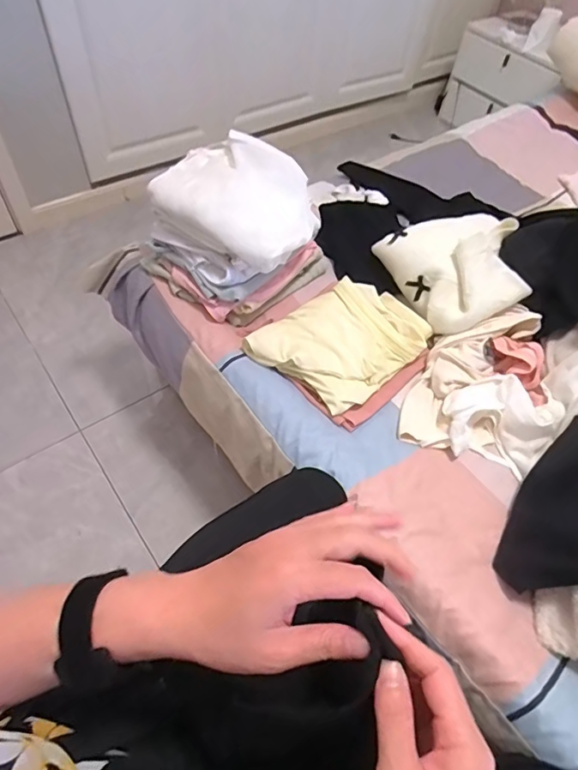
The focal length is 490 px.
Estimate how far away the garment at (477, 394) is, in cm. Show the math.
Edges: (533, 312), (457, 456)
Physical span: about 27.5 cm
Span in the image = sqrt((533 - 457)^2 + (456 - 312)^2) = 163 px
Distance from the camera = focal length * physical span / span in the image = 490 * 27.5 / 163 = 82.7 cm
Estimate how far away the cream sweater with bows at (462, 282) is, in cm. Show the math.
Edges: (396, 284), (518, 224)
Physical span: about 25.3 cm
Span in the image = sqrt((518 - 396)^2 + (284 - 224)^2) = 136 px
Distance from the camera = focal length * physical span / span in the image = 490 * 25.3 / 136 = 91.2 cm
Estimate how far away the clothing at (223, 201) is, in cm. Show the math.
Edges: (190, 150), (283, 264)
Physical span: about 25.7 cm
Span in the image = sqrt((283 - 190)^2 + (264 - 150)^2) = 147 px
Distance from the camera = focal length * physical span / span in the image = 490 * 25.7 / 147 = 85.7 cm
